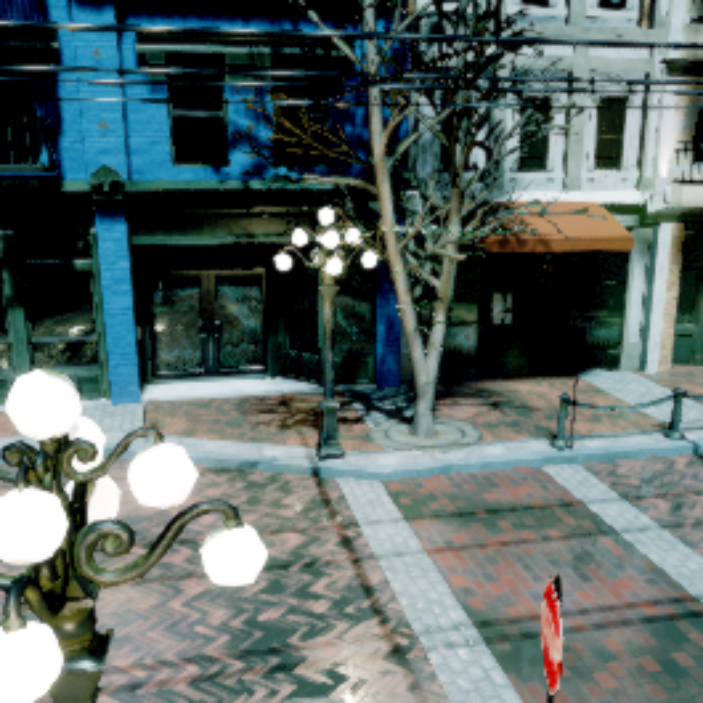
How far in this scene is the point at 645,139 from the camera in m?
17.0

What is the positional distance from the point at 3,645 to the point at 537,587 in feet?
24.8

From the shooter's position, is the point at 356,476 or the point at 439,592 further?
the point at 356,476

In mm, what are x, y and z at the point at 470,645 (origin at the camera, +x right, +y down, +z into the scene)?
(1159, 2877, 8025)

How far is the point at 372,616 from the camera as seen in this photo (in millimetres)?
8595

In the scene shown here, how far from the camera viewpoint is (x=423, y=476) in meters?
12.4

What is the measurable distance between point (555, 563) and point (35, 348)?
33.9 ft

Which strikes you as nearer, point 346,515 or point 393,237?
point 346,515

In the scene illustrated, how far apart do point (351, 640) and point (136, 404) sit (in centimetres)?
874

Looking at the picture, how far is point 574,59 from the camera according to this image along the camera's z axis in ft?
53.8

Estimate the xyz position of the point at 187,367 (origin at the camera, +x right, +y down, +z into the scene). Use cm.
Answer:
(-328, 38, 1708)

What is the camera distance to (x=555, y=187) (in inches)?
672

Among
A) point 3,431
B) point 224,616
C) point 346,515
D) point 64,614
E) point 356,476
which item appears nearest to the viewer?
point 64,614

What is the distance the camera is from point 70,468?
3050 millimetres

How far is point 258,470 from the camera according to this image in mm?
12731

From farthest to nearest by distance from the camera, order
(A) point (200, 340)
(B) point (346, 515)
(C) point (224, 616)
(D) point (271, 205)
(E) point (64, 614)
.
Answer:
(A) point (200, 340)
(D) point (271, 205)
(B) point (346, 515)
(C) point (224, 616)
(E) point (64, 614)

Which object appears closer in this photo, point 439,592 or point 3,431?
point 439,592

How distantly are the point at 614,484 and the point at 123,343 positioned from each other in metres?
8.87

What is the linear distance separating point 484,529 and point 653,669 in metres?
3.29

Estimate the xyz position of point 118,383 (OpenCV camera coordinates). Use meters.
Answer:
(-4.26, 0.64, 15.65)

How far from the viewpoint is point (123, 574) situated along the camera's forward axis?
3139mm

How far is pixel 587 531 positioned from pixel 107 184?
31.6 ft

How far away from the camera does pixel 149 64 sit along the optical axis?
48.8 feet
